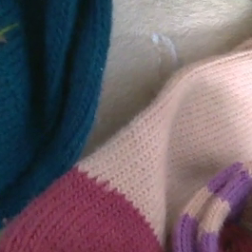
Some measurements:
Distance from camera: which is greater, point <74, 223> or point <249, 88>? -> Point <249, 88> sits farther back.
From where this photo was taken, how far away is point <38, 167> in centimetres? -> 7.9 centimetres, roughly.
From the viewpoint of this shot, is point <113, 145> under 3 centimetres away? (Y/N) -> N
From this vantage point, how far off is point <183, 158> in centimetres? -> Approximately 10.2 centimetres.
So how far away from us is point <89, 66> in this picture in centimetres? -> Maybe 7.5 centimetres.
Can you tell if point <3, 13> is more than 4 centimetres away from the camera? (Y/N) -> Y
